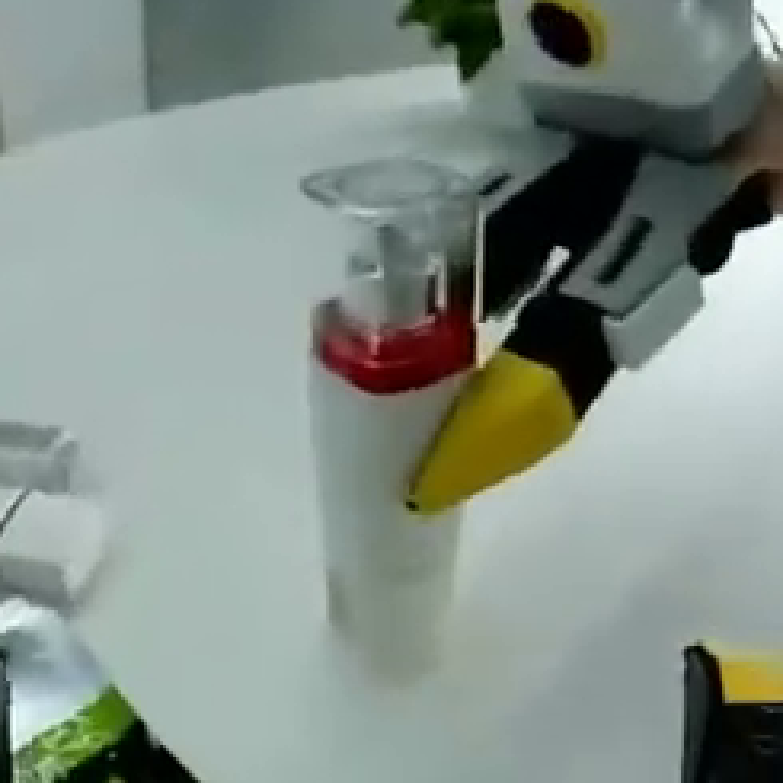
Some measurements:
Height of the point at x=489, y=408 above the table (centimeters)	11.2
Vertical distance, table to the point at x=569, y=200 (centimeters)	14.4
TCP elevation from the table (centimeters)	10.3
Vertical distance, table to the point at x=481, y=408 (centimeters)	11.1
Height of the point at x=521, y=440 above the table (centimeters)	10.5
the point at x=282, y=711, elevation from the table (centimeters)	0.0
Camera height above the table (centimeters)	21.2
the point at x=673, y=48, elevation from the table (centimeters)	20.3
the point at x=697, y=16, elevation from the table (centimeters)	21.4
